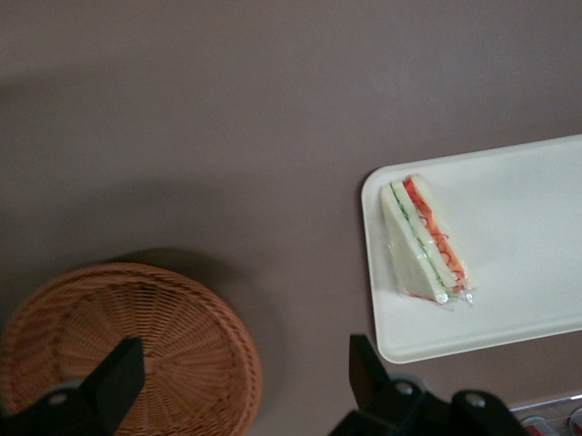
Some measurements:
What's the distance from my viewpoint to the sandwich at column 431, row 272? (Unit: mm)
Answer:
355 millimeters.
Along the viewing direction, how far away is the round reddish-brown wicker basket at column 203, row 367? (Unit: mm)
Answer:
449 millimeters.
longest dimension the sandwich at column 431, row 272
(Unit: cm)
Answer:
14.7 centimeters.
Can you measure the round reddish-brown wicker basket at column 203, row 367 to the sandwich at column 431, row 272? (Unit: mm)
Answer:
303 millimeters.
